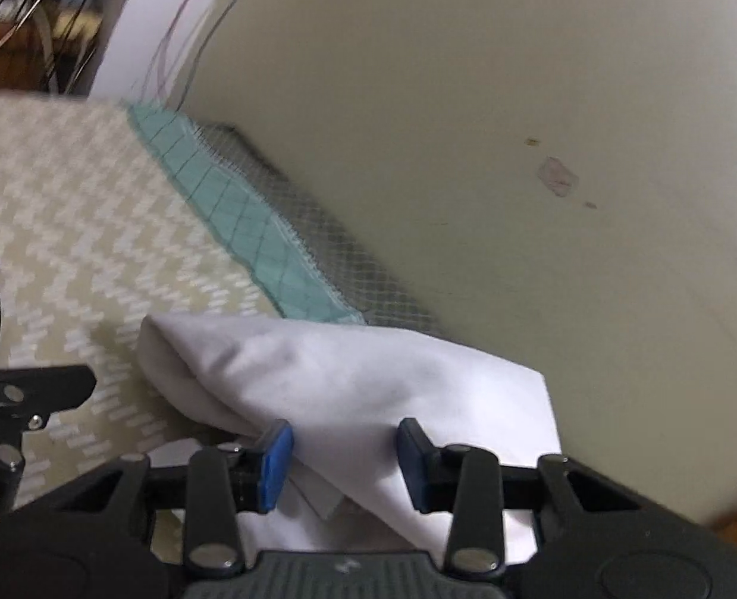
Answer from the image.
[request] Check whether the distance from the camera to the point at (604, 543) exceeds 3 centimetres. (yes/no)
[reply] Yes
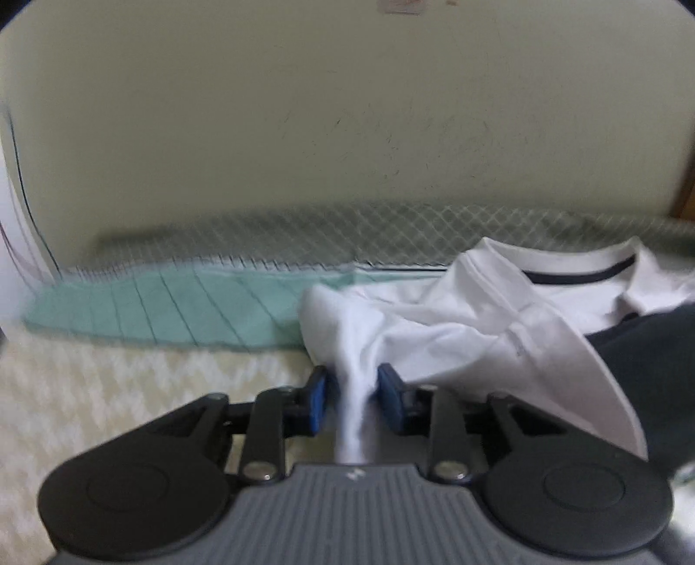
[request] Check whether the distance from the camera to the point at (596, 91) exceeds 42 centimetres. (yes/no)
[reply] No
